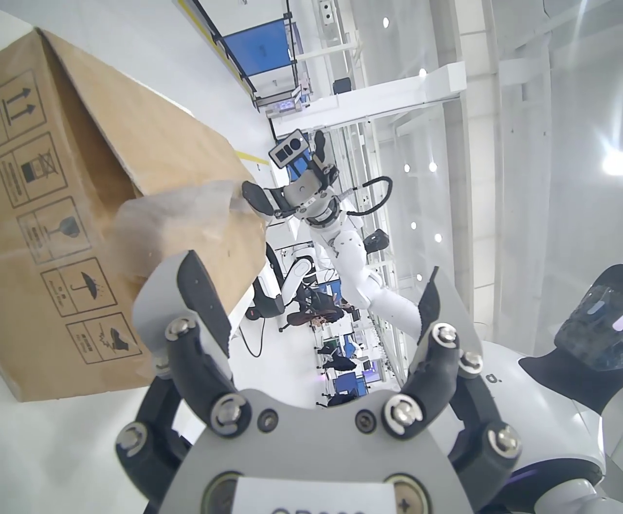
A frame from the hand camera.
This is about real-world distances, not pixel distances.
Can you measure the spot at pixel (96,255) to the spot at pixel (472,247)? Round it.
Roughly 8.1 metres.
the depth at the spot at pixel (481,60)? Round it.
Looks like 5.4 metres.
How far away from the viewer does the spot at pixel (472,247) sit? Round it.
It's about 6.7 metres away.
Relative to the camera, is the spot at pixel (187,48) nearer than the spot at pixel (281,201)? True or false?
false
